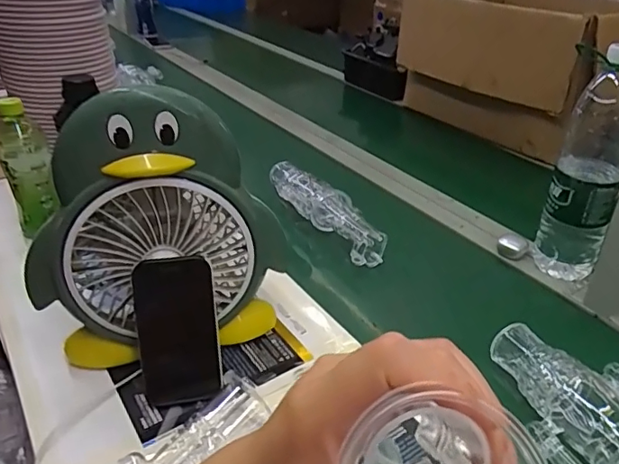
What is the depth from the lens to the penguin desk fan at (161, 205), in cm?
55.5
